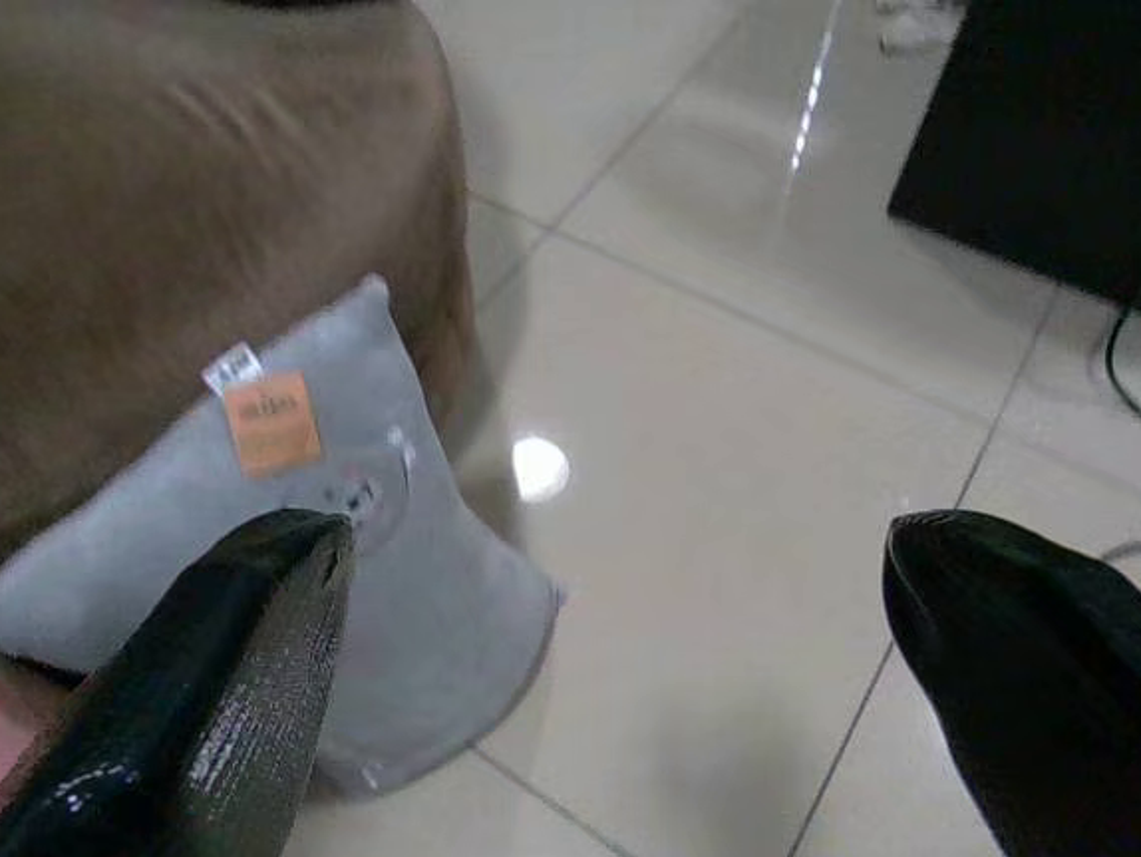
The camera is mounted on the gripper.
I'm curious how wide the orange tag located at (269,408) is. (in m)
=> 0.042 m
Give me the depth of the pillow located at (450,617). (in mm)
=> 572 mm
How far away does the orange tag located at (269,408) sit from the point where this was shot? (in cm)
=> 43.5 cm
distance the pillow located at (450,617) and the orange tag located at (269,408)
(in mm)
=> 211 mm
